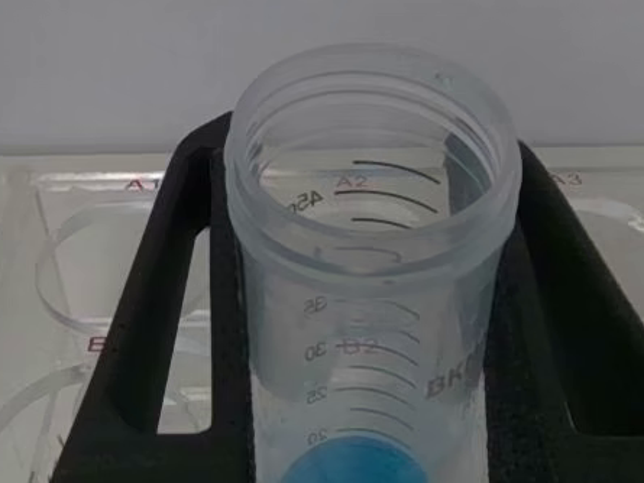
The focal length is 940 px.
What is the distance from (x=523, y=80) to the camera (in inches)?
10.88

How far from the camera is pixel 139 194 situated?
0.28 m

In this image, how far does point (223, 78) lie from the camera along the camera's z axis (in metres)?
0.28

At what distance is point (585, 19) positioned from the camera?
10.34 inches

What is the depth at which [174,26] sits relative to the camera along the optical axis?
0.858 feet

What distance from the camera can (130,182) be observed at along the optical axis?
11.11 inches

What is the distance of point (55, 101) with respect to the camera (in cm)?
28.0
